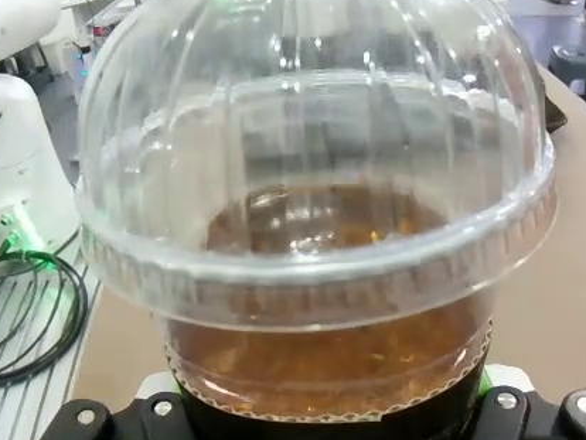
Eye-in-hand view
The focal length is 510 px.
What distance separates the spot at pixel x=470, y=396 from the camera? [centimetres] Round it. Number only. 10
Distance of the spot at pixel x=576, y=71 from camera < 100 cm? (Y/N) N
Give me the depth of the spot at pixel x=111, y=401. [centimetres] Round it. Number only. 35
Estimate the extra distance from the camera to the spot at pixel x=564, y=126 compared with the spot at pixel x=480, y=21. [centimetres] Round it. Number only. 49
Depth reading at the spot at pixel x=106, y=328? [centimetres] Round it. Number only. 41
From where this photo was taken, how far away is the spot at pixel x=431, y=188? [centimetres] Round it. Number only. 8
